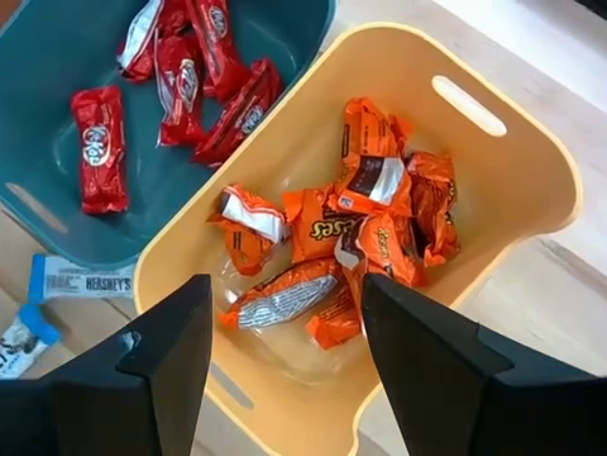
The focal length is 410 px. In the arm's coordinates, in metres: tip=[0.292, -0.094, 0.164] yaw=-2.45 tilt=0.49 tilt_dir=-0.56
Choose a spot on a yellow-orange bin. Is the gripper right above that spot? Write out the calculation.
Yellow-orange bin: pixel (515, 141)
Spot straight below the gripper: (315, 280)
Error right in the image ~ 0.103 m
Error up in the image ~ 0.072 m
Image right, in the arm's axes = (cos(yaw), sin(yaw)) = (cos(-2.45), sin(-2.45)) = (-0.770, -0.638)
Image up, in the arm's axes = (-sin(yaw), cos(yaw)) = (0.638, -0.770)
Move = error right * image right + error up * image up = 0.103 * (-0.770, -0.638) + 0.072 * (0.638, -0.770) = (-0.033, -0.121) m
Goal = tip + move = (0.292, -0.094) + (-0.033, -0.121) = (0.259, -0.215) m
Length of the move = sqrt((-0.033)**2 + (-0.121)**2) = 0.125 m
Lined up (within 0.02 m)? 0.125 >= 0.02, so no
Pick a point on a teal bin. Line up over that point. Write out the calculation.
Teal bin: pixel (10, 166)
Spot straight below the gripper: (315, 280)
Error right in the image ~ -0.184 m
Error up in the image ~ 0.068 m
Image right, in the arm's axes = (cos(yaw), sin(yaw)) = (cos(-2.45), sin(-2.45)) = (-0.770, -0.638)
Image up, in the arm's axes = (-sin(yaw), cos(yaw)) = (0.638, -0.770)
Move = error right * image right + error up * image up = -0.184 * (-0.770, -0.638) + 0.068 * (0.638, -0.770) = (0.185, 0.065) m
Goal = tip + move = (0.292, -0.094) + (0.185, 0.065) = (0.477, -0.029) m
Length of the move = sqrt(0.185**2 + 0.065**2) = 0.196 m
Lined up before moving (within 0.02 m)? 0.196 >= 0.02, so no
